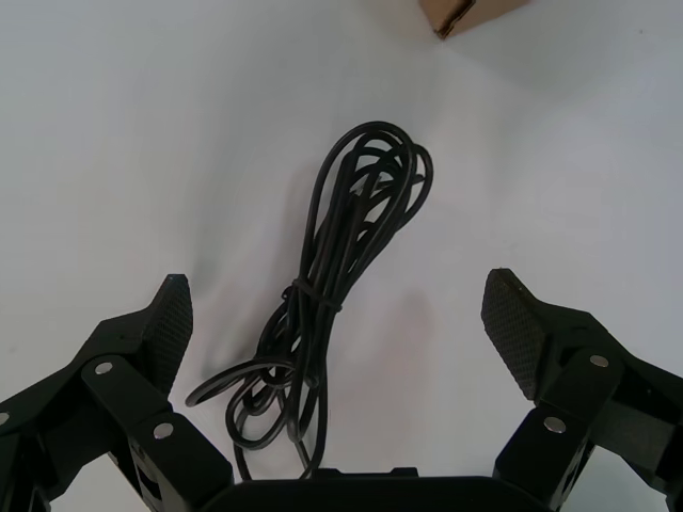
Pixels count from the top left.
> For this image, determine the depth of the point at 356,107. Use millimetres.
188 millimetres from the camera.
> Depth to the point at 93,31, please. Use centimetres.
Estimated at 16.2 centimetres.
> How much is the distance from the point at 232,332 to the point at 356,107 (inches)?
I get 4.0 inches.
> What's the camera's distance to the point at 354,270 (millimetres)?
The depth is 165 millimetres.
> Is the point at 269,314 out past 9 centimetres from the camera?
Yes.
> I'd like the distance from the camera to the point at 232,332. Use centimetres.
16.8 centimetres.
